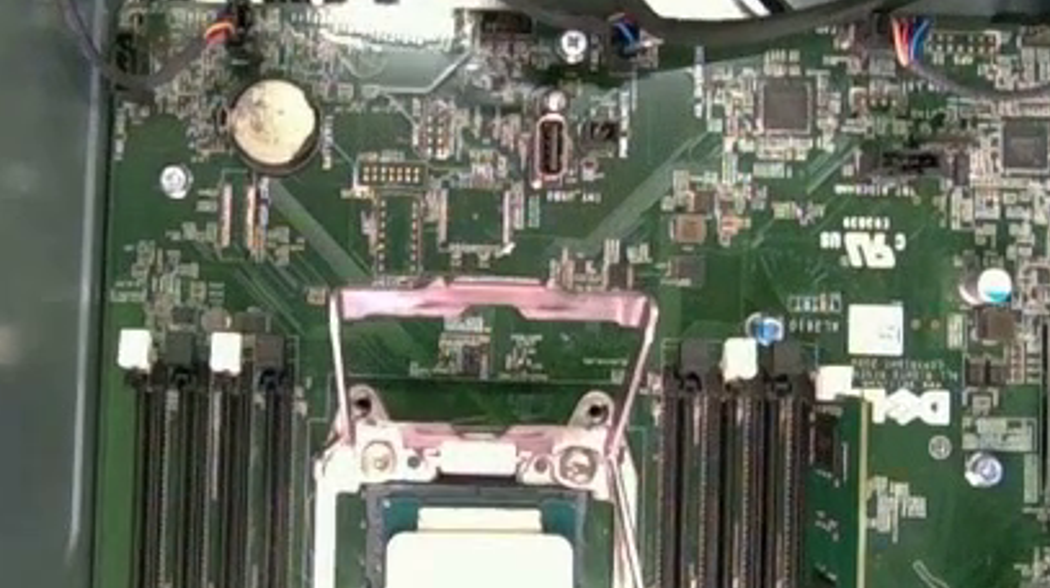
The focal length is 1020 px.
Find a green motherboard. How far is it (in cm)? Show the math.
Location: (770, 235)
Edges: (98, 425), (1042, 436)
Size in pixels = √((1042 − 98)² + (436 − 425)²) = 944 px
Actual size ≈ 22.5 cm
Distance from the camera = focal length × actual size ÷ size in pixels = 1020 × 22.5 ÷ 944 = 24.3 cm
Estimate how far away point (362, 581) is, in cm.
24.0
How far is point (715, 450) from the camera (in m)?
0.238
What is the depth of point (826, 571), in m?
0.222
